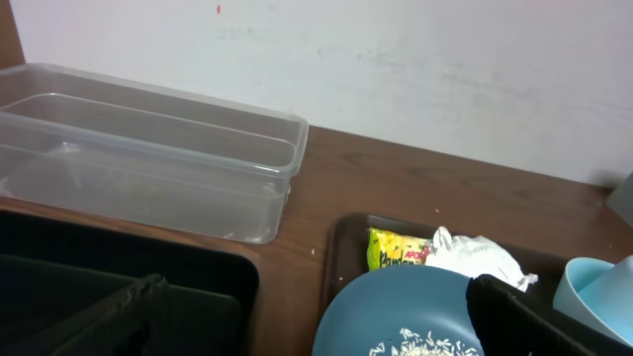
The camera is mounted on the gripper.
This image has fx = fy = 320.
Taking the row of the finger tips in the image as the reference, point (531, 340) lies below it.
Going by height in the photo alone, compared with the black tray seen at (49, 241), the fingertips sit lower.
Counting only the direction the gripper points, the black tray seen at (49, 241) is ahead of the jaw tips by 13.8 cm.
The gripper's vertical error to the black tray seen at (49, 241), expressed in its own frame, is 8.7 cm down.
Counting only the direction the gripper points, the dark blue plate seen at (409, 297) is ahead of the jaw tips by 13.8 cm.
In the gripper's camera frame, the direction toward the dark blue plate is down.
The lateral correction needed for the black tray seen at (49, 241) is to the left.
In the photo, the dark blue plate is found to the right of the gripper.
